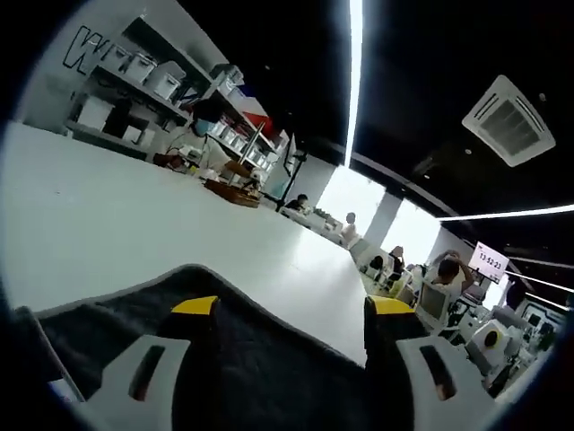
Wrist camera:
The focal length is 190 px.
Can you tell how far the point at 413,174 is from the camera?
Relative to the camera, the point at 413,174 sits at a depth of 4.0 metres.
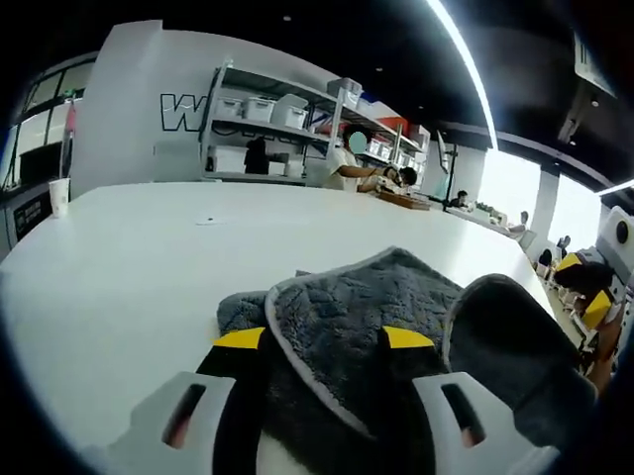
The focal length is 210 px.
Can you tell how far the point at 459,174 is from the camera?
Relative to the camera, the point at 459,174 sits at a depth of 4.6 metres.
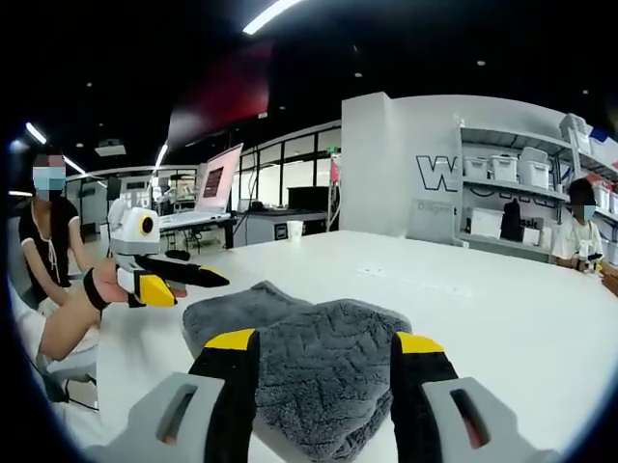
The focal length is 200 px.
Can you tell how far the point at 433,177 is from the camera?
Relative to the camera, the point at 433,177 sits at a depth of 2.2 metres.
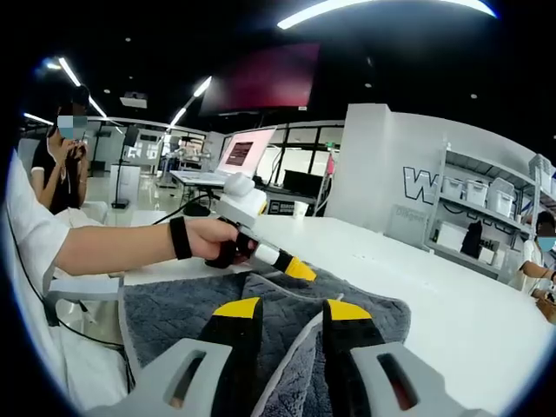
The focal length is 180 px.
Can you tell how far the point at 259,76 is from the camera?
Relative to the camera, the point at 259,76 sits at a depth of 0.6 metres.
